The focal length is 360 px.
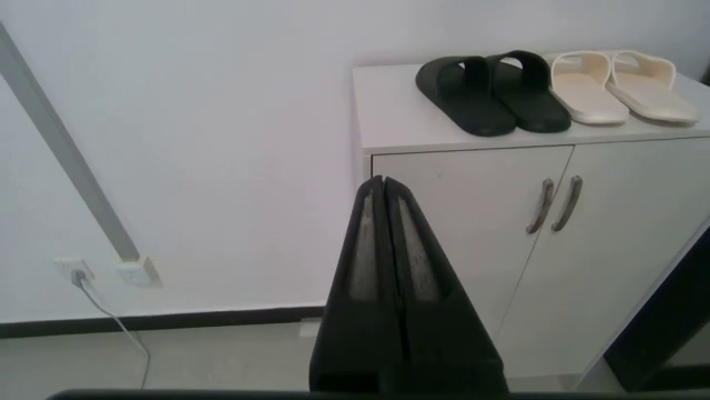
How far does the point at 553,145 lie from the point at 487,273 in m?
0.197

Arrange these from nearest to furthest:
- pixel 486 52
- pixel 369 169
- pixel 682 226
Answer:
pixel 369 169 < pixel 682 226 < pixel 486 52

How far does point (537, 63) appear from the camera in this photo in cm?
42.4

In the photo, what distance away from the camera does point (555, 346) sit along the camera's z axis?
0.623 metres

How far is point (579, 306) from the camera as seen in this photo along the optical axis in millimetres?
543

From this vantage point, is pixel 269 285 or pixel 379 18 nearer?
pixel 379 18

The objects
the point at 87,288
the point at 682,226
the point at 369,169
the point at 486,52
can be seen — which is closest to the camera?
the point at 369,169

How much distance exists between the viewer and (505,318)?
0.563 metres

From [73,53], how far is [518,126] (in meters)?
0.598

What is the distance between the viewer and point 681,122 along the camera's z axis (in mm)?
381

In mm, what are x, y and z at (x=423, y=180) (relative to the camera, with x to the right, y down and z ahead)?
(75, -25, 376)

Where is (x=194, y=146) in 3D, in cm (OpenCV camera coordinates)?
(-26.0, -9.7, 61.1)

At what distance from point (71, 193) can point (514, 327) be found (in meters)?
0.800

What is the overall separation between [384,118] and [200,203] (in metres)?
0.441

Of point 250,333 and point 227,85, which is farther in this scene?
point 250,333

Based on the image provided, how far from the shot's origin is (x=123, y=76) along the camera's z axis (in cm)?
53.7

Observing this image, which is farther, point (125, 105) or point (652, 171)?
point (125, 105)

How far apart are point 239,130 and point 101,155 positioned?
0.786 feet

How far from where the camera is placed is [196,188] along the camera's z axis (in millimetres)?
664

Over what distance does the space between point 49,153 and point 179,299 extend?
0.410m

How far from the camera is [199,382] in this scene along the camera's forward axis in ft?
2.699

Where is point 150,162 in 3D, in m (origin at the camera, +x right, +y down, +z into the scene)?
(-0.343, -0.071, 0.626)

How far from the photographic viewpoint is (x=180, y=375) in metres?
0.844
